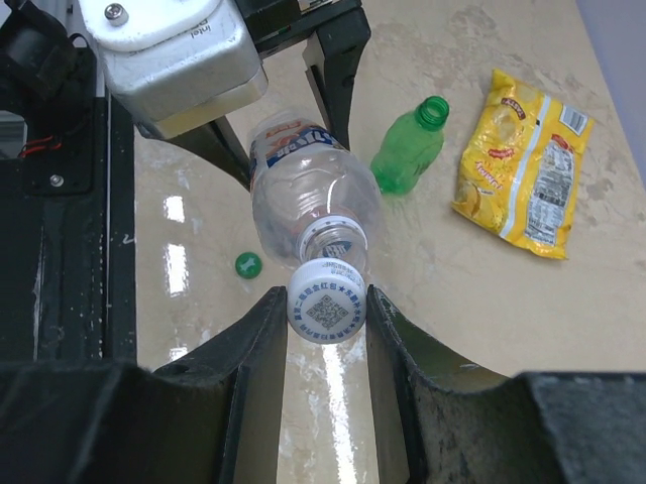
Question: If the white cap located at (326, 291) were perfectly sharp in this shot, would any blur on the green bottle located at (414, 140) come from it being in front of the focus or behind the focus?
Answer: behind the focus

Question: Which of the green bottle located at (414, 140) or the white cap located at (326, 291) could the wrist camera touch with a shorter straight move?
Answer: the white cap

